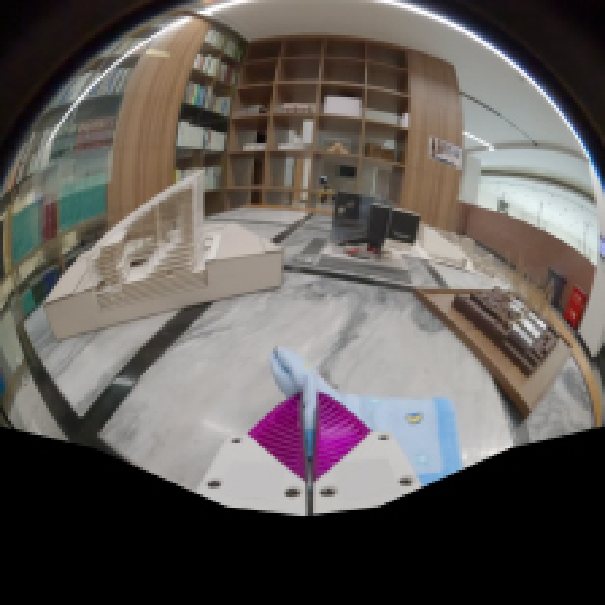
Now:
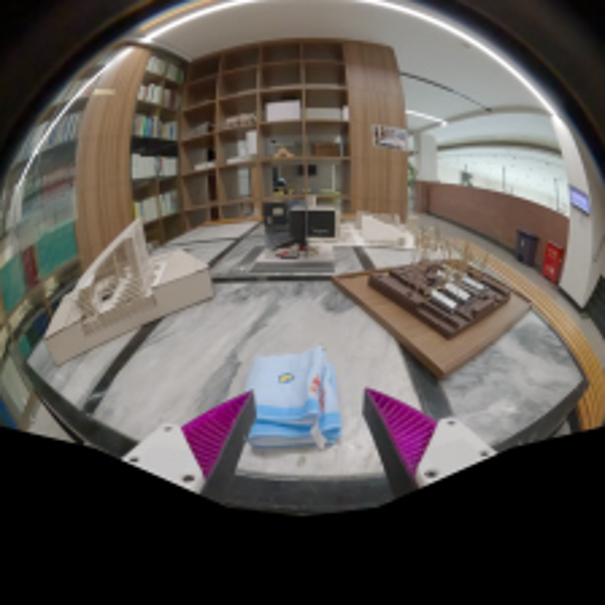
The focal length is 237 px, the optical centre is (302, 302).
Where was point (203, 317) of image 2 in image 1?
[271, 311]
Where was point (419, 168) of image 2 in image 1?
[462, 189]
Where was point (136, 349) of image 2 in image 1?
[173, 341]
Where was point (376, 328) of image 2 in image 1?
[470, 356]
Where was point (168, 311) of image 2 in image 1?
[221, 296]
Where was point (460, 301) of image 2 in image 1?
[534, 338]
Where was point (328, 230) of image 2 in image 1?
[409, 236]
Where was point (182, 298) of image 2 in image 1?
[242, 282]
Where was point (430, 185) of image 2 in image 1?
[470, 207]
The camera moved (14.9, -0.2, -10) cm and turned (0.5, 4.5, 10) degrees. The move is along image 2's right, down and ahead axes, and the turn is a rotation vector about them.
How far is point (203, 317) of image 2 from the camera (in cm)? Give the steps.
In image 1: (271, 311)
Lens distortion: too large to triangulate
Estimated depth ≈ 53.5 cm
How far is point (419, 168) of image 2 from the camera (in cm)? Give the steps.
In image 1: (462, 189)
Lens distortion: too large to triangulate
Estimated depth ≈ 570.6 cm
